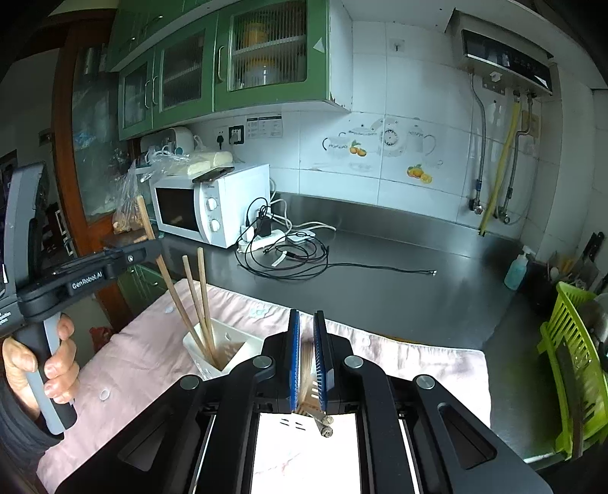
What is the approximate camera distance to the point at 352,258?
0.752 m

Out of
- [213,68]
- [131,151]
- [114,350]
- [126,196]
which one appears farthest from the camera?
[131,151]

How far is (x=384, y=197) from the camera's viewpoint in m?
0.841

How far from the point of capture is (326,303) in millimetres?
563

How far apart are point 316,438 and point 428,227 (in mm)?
804

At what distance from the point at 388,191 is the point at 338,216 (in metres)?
0.224

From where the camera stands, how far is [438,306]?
545 millimetres

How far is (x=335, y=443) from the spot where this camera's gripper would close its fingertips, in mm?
273

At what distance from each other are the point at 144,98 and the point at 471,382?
1.444 meters

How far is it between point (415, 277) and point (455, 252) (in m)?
0.309

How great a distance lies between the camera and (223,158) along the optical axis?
88.1 centimetres

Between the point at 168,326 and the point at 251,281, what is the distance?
0.863 ft

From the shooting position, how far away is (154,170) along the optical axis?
74.8 cm

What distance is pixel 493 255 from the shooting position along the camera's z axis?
718mm

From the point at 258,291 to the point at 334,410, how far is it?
21.72 inches

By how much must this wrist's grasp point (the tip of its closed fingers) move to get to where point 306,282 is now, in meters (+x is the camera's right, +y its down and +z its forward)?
(0.008, 0.029, 0.505)

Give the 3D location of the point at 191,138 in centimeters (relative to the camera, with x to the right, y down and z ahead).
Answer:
(-54.2, -58.4, 93.2)

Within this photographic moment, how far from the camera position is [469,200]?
2.289 ft

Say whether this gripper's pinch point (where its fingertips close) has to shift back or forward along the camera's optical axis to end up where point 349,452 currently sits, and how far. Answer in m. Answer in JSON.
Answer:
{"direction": "forward", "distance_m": 0.118}

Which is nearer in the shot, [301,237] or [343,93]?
[343,93]

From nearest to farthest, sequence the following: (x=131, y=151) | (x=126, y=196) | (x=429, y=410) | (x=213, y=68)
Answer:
(x=429, y=410), (x=213, y=68), (x=126, y=196), (x=131, y=151)

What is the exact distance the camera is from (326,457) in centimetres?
24.2

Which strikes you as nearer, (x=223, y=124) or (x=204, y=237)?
(x=204, y=237)

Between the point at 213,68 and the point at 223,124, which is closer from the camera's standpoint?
the point at 213,68

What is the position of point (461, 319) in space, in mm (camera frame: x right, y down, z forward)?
(414, 158, 495)

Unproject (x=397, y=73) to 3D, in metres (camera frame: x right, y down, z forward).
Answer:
(0.333, -0.655, 0.581)

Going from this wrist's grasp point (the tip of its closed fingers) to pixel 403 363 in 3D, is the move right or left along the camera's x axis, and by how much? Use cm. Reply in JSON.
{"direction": "right", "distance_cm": 18.9}
